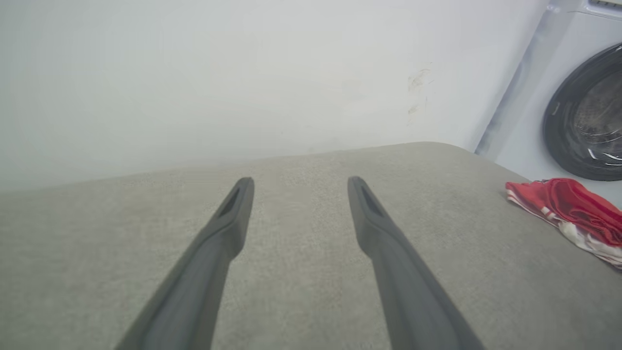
- What margin of depth does pixel column 412, row 85 have over pixel column 464, row 197 in mm?
- 354 millimetres.
- Does this frame include the garment?
- Yes.
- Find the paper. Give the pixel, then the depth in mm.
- The camera can't see the paper from here.
- pixel column 288, row 228 further from lens than the white wall at column 243, row 73
- No.
